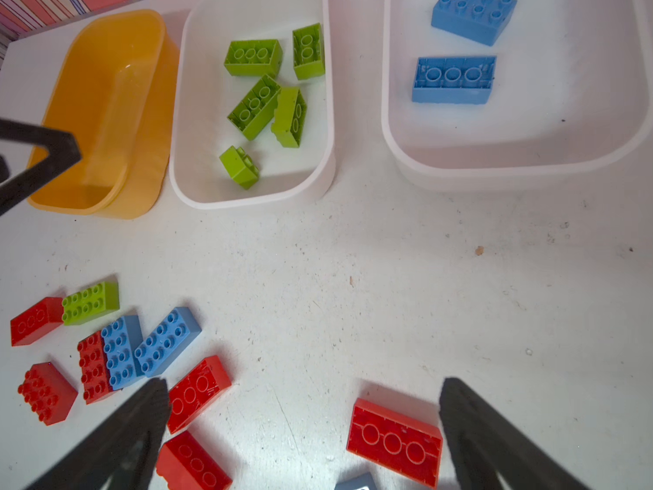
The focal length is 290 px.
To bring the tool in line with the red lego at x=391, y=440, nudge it right.
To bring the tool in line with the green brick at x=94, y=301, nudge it left.
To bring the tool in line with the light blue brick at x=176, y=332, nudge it left.
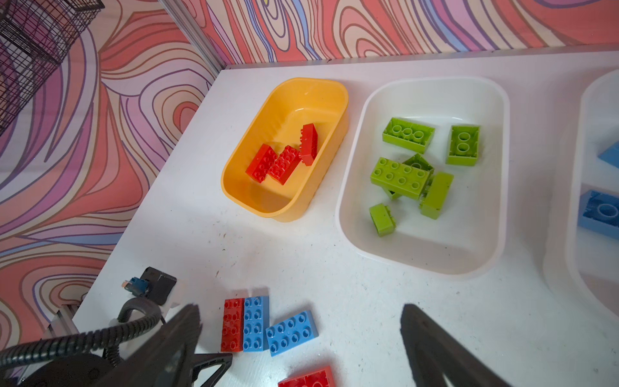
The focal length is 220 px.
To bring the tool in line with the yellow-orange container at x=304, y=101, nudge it right.
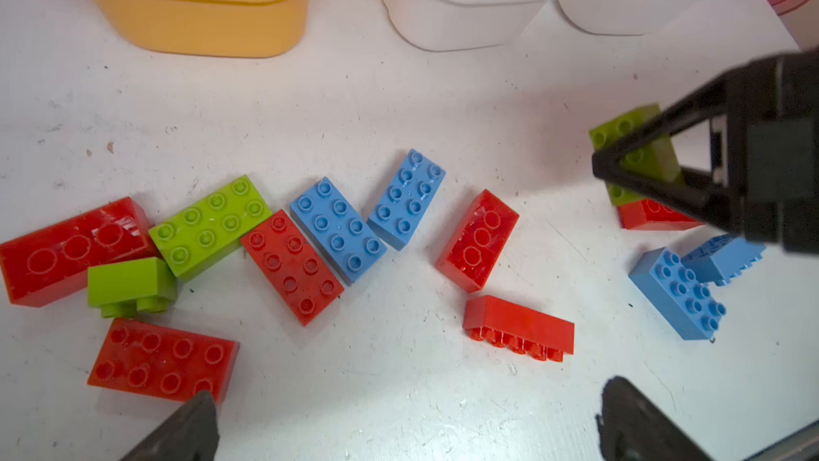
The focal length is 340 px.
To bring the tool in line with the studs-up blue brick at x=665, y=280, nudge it right.
